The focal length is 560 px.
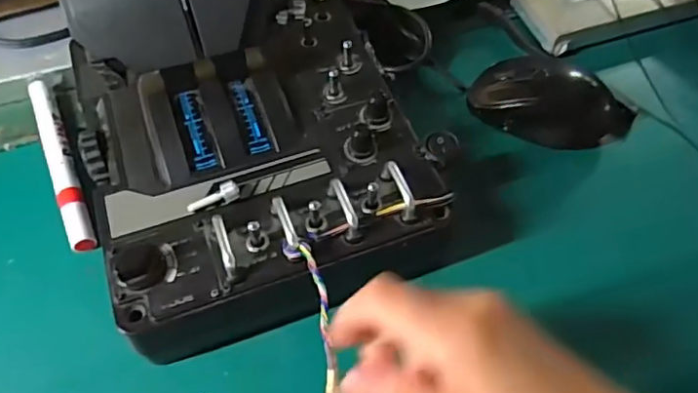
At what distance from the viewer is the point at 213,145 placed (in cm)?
32.5

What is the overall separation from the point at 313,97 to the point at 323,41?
5.1 cm

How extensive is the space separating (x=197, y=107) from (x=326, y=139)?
0.260 ft

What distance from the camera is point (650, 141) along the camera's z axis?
39.9 centimetres

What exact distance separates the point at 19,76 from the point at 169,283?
0.233m

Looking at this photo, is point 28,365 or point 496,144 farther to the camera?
point 496,144

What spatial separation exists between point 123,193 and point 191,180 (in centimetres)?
3.7

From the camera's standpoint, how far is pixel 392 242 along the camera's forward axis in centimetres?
29.6

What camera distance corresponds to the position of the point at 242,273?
0.930 feet

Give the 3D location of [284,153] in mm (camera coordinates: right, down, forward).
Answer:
(-38, -25, 328)

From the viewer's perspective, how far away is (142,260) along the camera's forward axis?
27.8 centimetres

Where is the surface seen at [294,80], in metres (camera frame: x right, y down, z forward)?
(-0.034, -0.074, 0.360)

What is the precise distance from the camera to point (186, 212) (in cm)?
30.6

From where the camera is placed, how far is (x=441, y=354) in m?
0.193

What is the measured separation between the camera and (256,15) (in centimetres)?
32.3

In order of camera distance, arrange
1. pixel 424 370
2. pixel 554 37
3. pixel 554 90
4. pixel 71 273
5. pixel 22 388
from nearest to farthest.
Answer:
1. pixel 424 370
2. pixel 22 388
3. pixel 71 273
4. pixel 554 90
5. pixel 554 37

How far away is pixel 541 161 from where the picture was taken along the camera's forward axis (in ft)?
1.290

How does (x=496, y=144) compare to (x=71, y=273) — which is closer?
(x=71, y=273)

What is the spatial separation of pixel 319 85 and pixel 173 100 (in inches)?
3.51

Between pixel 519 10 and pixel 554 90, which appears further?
pixel 519 10

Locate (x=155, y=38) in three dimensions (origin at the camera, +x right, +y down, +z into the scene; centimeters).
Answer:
(-10.8, -8.8, 31.6)

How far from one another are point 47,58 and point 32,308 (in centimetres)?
19.0

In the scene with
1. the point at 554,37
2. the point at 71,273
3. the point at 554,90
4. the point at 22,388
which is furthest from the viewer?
the point at 554,37
